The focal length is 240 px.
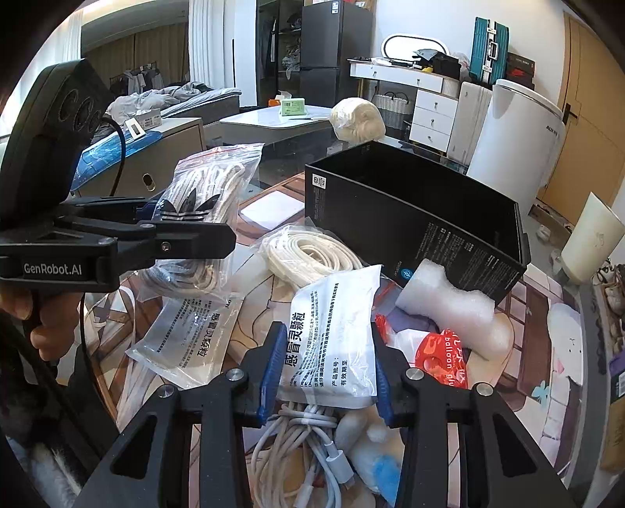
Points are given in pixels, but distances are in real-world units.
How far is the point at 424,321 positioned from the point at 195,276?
157mm

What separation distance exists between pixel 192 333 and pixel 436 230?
17.9 cm

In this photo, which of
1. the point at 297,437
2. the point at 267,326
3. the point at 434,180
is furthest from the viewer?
the point at 434,180

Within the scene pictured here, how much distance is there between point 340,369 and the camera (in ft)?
0.319

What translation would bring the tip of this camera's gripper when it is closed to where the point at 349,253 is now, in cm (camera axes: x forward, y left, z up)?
(6.1, -1.9, 5.1)

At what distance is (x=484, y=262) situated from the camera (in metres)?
0.129

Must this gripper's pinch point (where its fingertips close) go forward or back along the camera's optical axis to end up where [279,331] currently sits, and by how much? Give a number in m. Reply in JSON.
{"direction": "back", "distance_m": 0.021}

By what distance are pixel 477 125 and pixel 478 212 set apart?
5.859ft

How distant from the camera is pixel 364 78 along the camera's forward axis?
1619mm

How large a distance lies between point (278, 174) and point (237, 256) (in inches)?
7.16

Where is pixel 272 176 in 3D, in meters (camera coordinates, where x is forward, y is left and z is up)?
(0.326, 0.075, 0.137)

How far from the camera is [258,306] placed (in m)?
0.173

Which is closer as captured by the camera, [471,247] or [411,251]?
[471,247]

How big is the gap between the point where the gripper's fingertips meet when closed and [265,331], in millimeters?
52

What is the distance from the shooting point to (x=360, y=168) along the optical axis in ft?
0.805

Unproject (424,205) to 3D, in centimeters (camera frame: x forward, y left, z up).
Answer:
(24.7, -11.4, 7.3)

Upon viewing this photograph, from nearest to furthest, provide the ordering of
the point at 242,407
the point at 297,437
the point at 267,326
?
1. the point at 242,407
2. the point at 297,437
3. the point at 267,326

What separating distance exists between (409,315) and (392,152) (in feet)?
0.579

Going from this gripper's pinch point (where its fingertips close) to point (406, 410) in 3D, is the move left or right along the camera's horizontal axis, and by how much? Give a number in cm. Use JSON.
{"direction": "right", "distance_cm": 2.6}

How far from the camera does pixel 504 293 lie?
0.129m

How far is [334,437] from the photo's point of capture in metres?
0.096

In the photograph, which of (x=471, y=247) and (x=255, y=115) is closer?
(x=471, y=247)

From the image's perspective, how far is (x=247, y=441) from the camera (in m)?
0.108

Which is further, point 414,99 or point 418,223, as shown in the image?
point 414,99

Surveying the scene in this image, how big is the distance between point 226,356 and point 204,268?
0.065m

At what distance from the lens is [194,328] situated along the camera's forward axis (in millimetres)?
150

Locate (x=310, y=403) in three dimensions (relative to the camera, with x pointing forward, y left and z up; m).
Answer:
(0.100, 0.006, -0.062)
